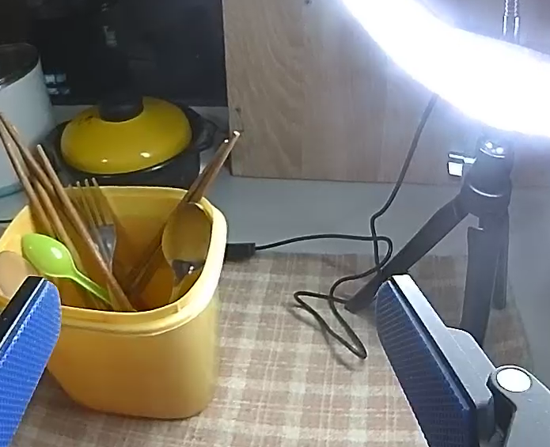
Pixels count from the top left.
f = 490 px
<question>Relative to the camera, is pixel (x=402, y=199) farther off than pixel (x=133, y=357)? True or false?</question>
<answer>true</answer>
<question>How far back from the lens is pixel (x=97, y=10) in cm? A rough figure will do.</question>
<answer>roughly 59 cm</answer>
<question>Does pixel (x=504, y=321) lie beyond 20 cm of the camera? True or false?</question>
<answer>true</answer>
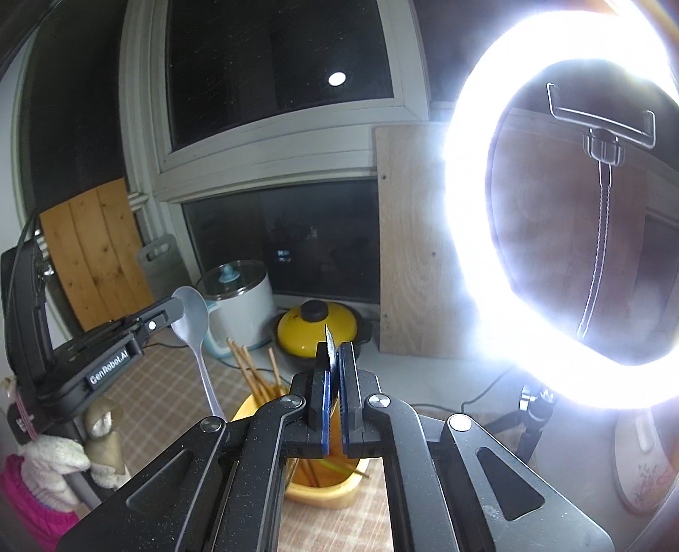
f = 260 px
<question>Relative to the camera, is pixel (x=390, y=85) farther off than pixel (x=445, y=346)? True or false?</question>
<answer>false</answer>
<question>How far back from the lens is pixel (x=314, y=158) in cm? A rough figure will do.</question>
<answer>roughly 43 cm</answer>
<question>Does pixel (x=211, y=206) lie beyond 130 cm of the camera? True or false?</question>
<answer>false</answer>
